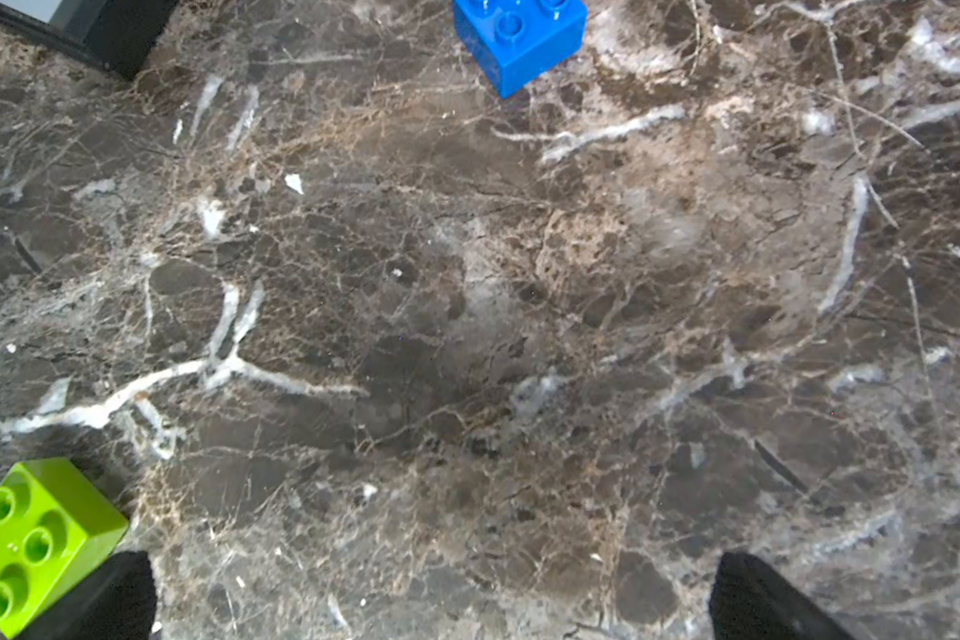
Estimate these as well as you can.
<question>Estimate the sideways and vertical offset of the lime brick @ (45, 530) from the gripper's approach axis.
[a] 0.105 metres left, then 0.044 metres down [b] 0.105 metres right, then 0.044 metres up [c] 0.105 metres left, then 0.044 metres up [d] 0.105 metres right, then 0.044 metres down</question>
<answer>a</answer>
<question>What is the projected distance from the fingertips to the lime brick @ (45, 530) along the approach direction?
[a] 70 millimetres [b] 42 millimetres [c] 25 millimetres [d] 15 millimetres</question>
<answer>b</answer>
